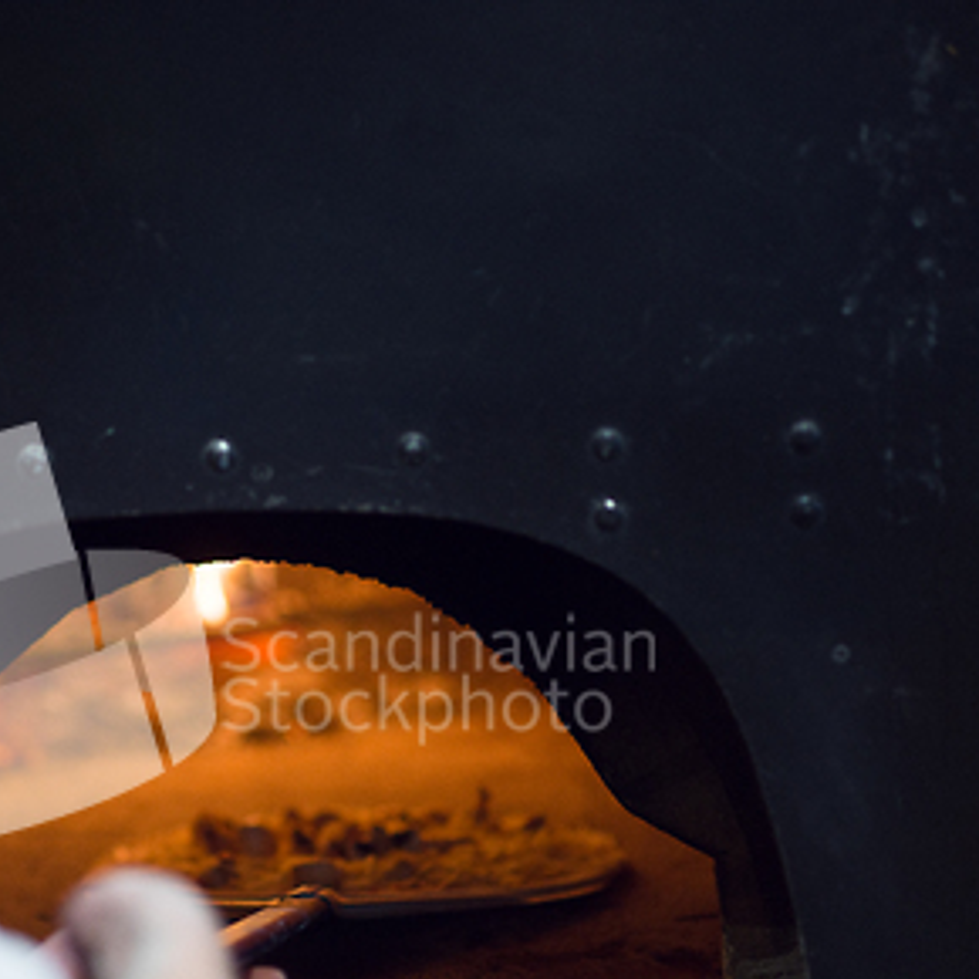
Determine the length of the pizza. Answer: 0.32 m
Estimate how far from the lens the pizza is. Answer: 1.26 m
